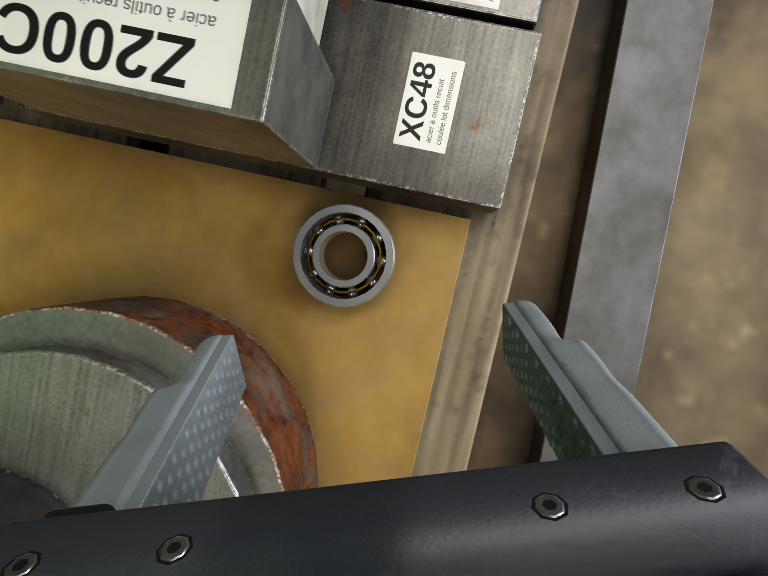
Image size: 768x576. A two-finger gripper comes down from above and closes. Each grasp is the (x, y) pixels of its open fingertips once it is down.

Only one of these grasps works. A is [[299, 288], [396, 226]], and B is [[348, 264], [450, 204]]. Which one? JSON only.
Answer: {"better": "A", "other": "blocked"}

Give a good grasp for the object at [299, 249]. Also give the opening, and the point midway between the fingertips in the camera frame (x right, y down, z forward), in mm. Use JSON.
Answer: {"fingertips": [[344, 317], [348, 193]], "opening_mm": 90, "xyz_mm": [-27, -23, 360]}

